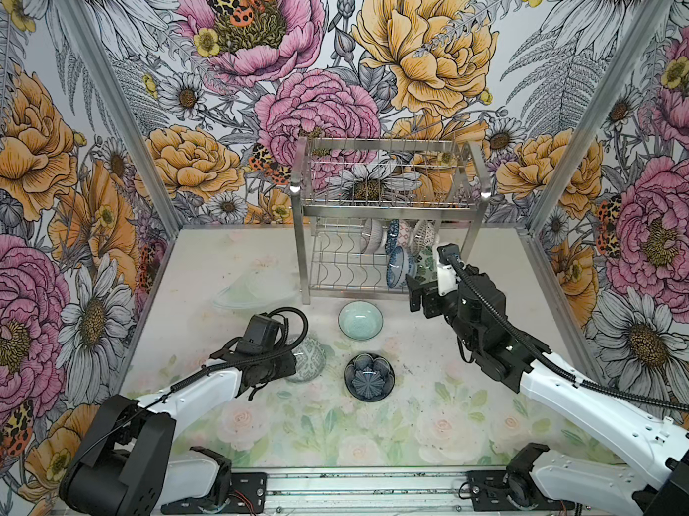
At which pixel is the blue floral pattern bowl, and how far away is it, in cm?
(395, 261), 106.9 cm
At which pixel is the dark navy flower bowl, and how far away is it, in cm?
(369, 376), 89.8 cm
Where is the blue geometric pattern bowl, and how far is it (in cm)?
(392, 234), 115.5 cm
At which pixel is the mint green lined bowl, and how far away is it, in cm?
(360, 320), 99.6 cm
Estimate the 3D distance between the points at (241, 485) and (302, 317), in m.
0.353
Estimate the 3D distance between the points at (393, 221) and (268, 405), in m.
0.613
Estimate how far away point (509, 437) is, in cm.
83.5
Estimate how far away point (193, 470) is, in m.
0.578
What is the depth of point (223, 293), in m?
1.067
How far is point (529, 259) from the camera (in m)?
1.159
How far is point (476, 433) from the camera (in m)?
0.831
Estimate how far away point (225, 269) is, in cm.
111.6
